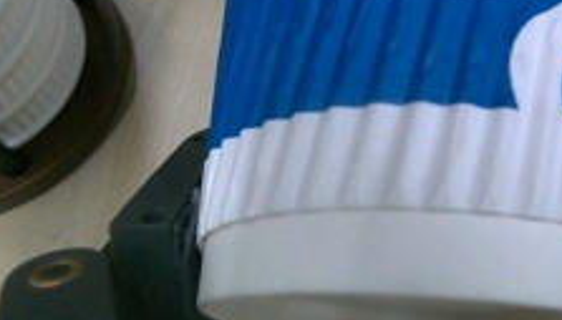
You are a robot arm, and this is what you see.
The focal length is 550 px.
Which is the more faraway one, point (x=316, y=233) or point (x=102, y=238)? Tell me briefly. Of the pair point (x=316, y=233) and point (x=102, y=238), the one farther out is point (x=102, y=238).
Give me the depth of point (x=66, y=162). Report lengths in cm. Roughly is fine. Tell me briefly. The distance from the camera to point (x=66, y=162) is 19 centimeters.
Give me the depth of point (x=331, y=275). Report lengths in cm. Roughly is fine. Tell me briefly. Relative to the camera, point (x=331, y=275) sits at a depth of 5 centimeters.
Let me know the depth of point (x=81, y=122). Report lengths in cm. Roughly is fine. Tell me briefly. The distance from the camera to point (x=81, y=122) is 19 centimeters.
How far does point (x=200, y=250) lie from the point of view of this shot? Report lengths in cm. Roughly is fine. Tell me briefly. The z-distance from the camera to point (x=200, y=250) is 8 centimeters.
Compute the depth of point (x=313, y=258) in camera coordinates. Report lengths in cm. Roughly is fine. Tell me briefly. Point (x=313, y=258) has a depth from the camera of 5 centimeters.
